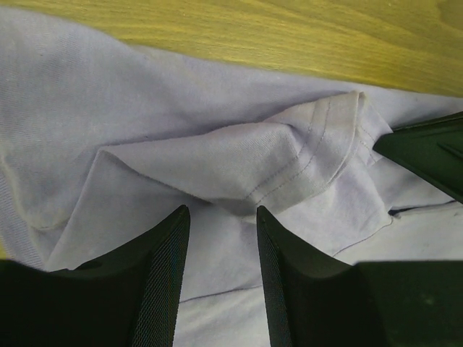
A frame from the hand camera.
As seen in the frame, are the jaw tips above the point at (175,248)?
yes
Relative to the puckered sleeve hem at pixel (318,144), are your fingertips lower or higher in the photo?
lower
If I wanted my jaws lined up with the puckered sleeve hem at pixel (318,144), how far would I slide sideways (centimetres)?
right 4.5
